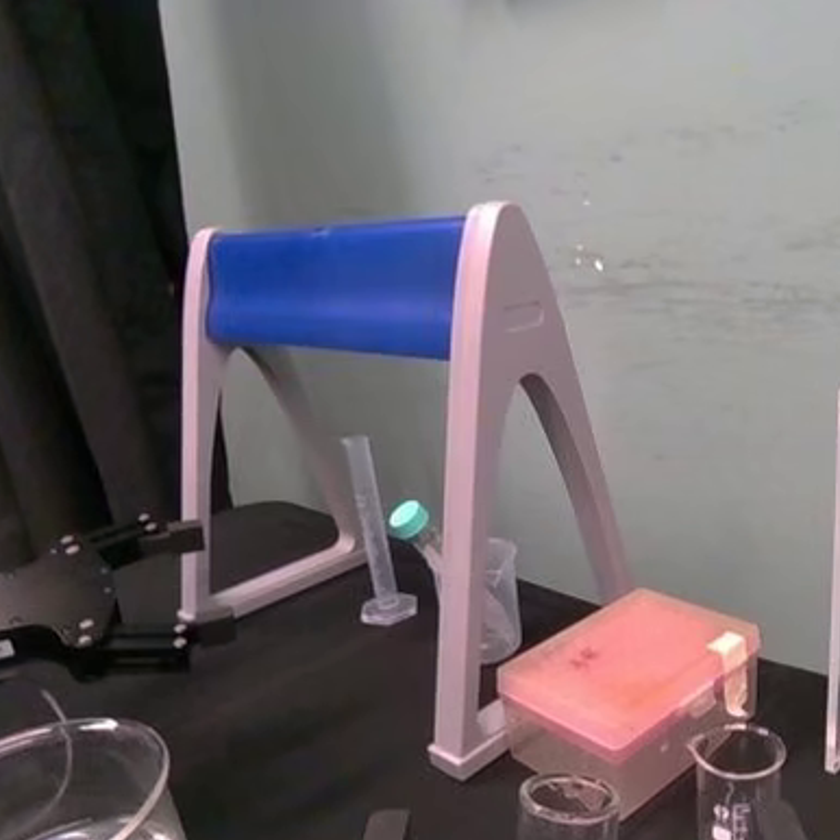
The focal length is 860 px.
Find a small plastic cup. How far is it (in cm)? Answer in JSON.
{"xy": [736, 758], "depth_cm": 38.0}
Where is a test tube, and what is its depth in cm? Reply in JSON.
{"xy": [569, 814], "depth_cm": 14.8}
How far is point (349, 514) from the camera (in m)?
0.71
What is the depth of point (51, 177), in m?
0.84
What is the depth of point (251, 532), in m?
0.81
